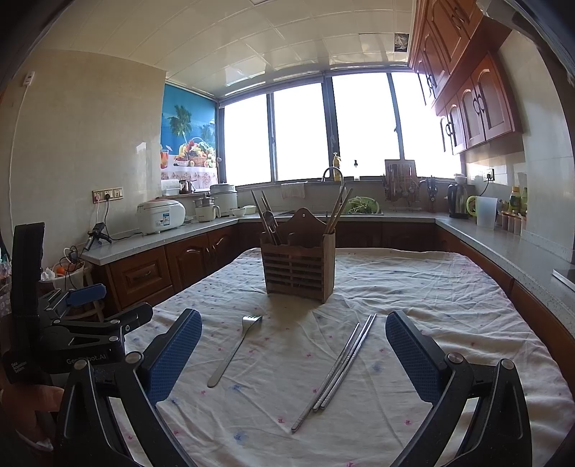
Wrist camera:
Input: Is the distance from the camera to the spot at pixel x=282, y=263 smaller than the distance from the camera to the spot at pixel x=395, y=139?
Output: Yes.
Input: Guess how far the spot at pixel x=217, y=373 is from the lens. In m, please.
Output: 0.25 metres.
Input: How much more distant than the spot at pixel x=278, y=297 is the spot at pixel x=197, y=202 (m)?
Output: 1.17 metres.
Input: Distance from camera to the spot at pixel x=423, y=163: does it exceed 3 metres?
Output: No.
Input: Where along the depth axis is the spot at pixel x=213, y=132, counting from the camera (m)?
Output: 2.28 metres.
